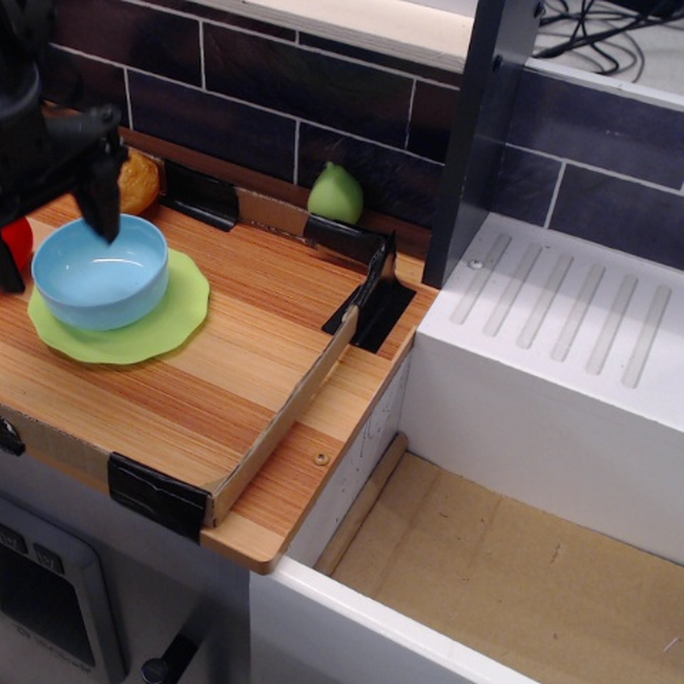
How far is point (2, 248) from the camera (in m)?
0.40
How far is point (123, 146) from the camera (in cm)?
41.0
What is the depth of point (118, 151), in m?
0.41
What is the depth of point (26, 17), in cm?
32.1
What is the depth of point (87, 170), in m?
0.40
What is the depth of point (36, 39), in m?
0.33
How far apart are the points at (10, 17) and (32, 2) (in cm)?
2.2
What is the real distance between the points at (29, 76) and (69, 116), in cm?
5.1
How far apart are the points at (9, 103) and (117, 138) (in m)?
0.07
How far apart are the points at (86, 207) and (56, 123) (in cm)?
5.3
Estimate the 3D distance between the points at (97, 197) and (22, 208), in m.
0.04
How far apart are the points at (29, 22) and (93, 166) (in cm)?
8.6
